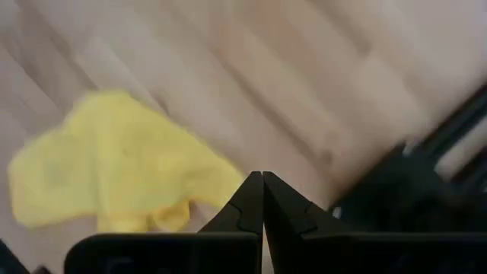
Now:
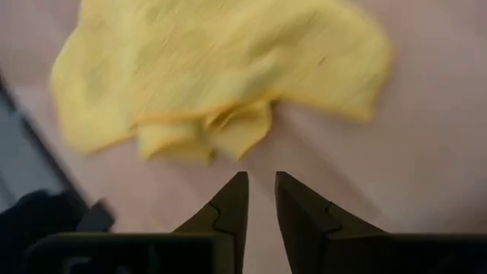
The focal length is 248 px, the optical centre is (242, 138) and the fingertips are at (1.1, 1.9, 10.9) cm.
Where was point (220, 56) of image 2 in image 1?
[165, 179]
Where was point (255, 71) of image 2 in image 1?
[184, 188]
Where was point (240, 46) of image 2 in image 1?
[176, 175]
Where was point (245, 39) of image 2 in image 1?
[179, 172]
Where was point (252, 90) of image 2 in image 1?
[182, 197]
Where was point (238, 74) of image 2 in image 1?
[175, 190]
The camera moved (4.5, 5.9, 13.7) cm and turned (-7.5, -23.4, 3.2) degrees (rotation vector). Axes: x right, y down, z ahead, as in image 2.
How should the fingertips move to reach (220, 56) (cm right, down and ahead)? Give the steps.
Same point in image 1: (165, 179)
Lens distortion: small
With the camera's turn undone = (165, 179) rotated by (7.5, 23.4, -3.2) degrees = (271, 146)
Disparity in y = 146 - 56 = 90 px
Pixels from centre = 146 - 138 = 8 px
Depth = (focal length × move down - pixels from centre × move ahead) / disparity = (248 × 5.9 - 8 × 13.7) / 90 = (1463.2 - 109.6) / 90 = 1353.6 / 90 = 15.0 cm
Right of the camera = (x - centre x) × depth / focal length = (220 - 242) × 15.0 / 248 = -1.3 cm
Down from the camera = (y - centre y) × depth / focal length = (56 - 138) × 15.0 / 248 = -5.0 cm
From the fingertips = (right, down, depth) - fingertips = (-1.3, -5.0, 15.0) - (1.1, 1.9, 10.9) = (-2.4, -6.9, 4.1) cm
Between the fingers? no
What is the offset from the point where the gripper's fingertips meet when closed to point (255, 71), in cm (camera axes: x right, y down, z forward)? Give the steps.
Same point in image 1: (184, 188)
Lens distortion: small
With the camera's turn undone = (184, 188) rotated by (7.5, 23.4, -3.2) degrees = (289, 154)
Disparity in y = 154 - 71 = 83 px
Pixels from centre = 154 - 138 = 16 px
Depth = (focal length × move down - pixels from centre × move ahead) / disparity = (248 × 5.9 - 16 × 13.7) / 83 = (1463.2 - 219.2) / 83 = 1244 / 83 = 15.0 cm
Right of the camera = (x - centre x) × depth / focal length = (255 - 242) × 15.0 / 248 = 0.8 cm
Down from the camera = (y - centre y) × depth / focal length = (71 - 138) × 15.0 / 248 = -4.1 cm
From the fingertips = (right, down, depth) - fingertips = (0.8, -4.1, 15.0) - (1.1, 1.9, 10.9) = (-0.3, -6.0, 4.1) cm
Between the fingers? no
